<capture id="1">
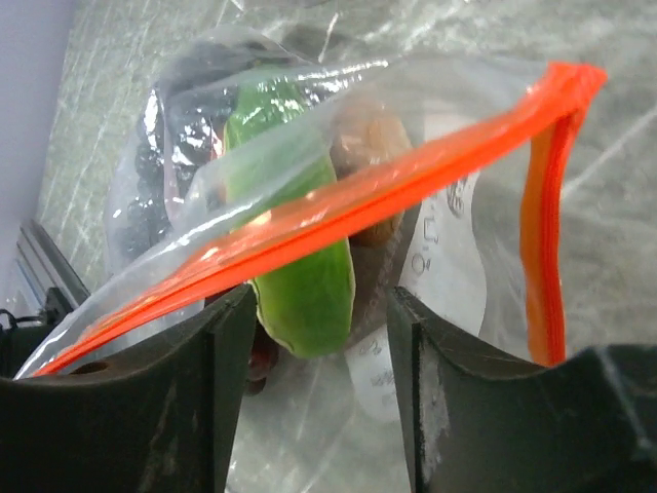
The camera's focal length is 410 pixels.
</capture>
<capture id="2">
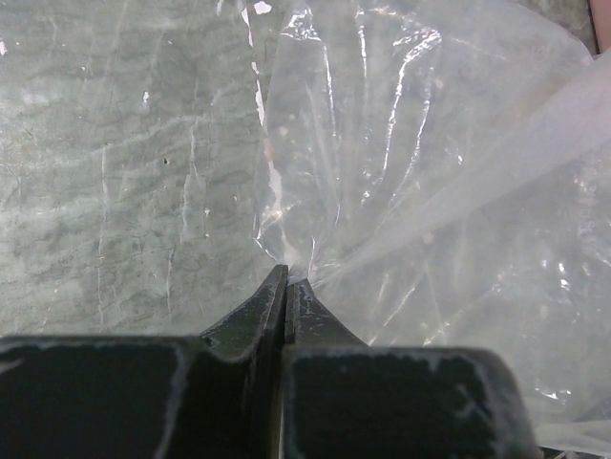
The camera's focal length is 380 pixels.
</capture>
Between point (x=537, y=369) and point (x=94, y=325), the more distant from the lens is point (x=537, y=369).
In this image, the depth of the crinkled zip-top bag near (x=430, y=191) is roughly twenty-two centimetres.
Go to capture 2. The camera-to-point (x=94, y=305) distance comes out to thirteen centimetres.
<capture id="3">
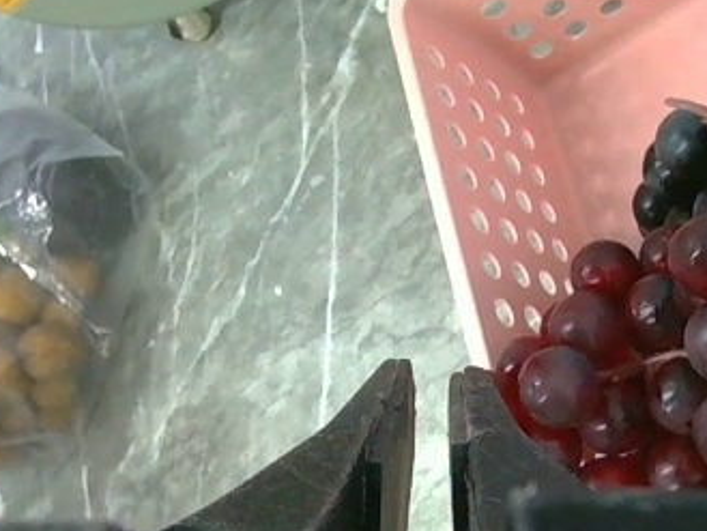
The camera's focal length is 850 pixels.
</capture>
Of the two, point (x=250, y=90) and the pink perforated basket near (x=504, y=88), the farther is point (x=250, y=90).
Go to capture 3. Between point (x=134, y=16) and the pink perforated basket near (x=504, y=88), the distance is twenty-two centimetres.
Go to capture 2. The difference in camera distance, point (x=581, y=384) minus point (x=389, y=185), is four centimetres.
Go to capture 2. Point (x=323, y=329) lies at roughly nine centimetres from the camera.
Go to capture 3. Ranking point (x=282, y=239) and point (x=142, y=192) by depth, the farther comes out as point (x=142, y=192).
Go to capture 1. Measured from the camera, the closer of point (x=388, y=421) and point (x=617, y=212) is point (x=617, y=212).
